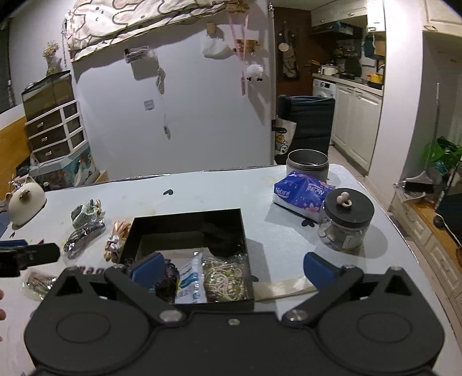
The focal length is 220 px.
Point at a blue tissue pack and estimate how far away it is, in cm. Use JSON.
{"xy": [299, 192], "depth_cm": 43.5}
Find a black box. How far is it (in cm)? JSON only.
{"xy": [217, 230], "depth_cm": 36.4}
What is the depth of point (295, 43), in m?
2.45
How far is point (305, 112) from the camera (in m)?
1.16
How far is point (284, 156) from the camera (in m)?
1.32
